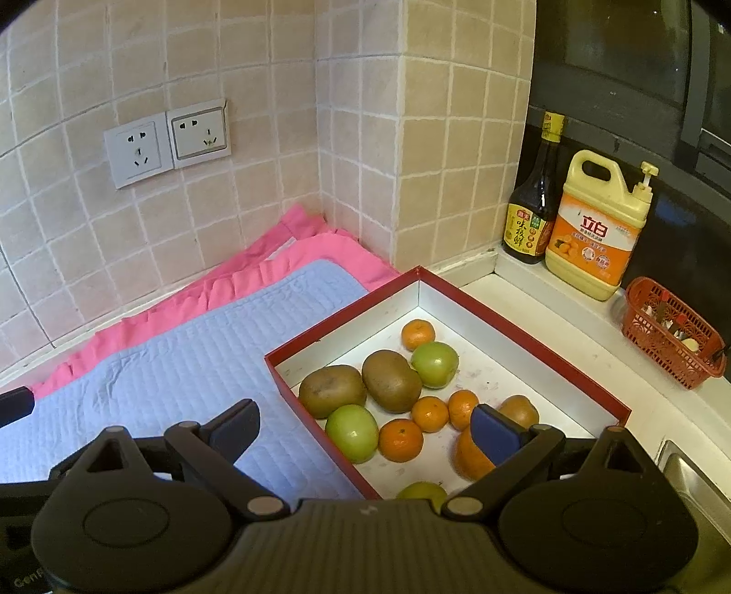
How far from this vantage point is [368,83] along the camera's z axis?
34.7 centimetres

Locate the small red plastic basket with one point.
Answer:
[671, 338]

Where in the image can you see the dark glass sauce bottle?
(532, 205)

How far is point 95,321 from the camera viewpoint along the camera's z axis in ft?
1.35

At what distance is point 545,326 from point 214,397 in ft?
1.64

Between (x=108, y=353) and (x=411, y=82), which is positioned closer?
(x=411, y=82)

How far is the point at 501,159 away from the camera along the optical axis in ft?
1.55

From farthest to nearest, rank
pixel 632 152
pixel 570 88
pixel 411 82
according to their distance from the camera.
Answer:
1. pixel 570 88
2. pixel 632 152
3. pixel 411 82

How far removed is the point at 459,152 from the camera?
1.372ft

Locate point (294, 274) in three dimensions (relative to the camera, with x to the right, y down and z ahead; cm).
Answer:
(-11.5, -7.4, 51.9)

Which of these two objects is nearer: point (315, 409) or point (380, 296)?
point (315, 409)

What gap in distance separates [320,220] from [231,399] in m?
0.35

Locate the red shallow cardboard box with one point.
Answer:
(525, 340)

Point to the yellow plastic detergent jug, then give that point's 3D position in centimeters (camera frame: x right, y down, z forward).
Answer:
(594,228), at (35.2, -14.6, 43.6)

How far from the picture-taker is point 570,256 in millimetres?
491

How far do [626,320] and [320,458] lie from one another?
1.574ft

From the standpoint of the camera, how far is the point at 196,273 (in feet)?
1.62

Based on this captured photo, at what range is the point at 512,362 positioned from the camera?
0.37 metres

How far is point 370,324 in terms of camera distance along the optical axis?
0.42 meters

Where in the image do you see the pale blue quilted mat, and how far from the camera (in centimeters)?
[182,361], 40.1 centimeters

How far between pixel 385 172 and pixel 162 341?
1.253 ft

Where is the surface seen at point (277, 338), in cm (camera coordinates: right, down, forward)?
(-12.0, 2.2, 43.6)
